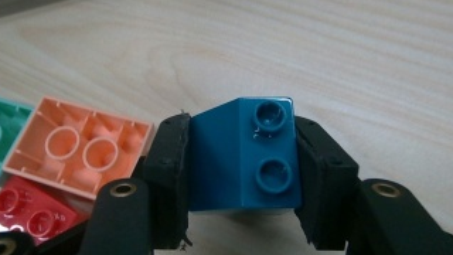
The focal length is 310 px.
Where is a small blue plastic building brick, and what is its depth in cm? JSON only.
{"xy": [242, 179], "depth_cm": 7.9}
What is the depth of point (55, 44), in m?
0.162
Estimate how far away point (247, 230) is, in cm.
12.0
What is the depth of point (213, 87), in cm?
14.7
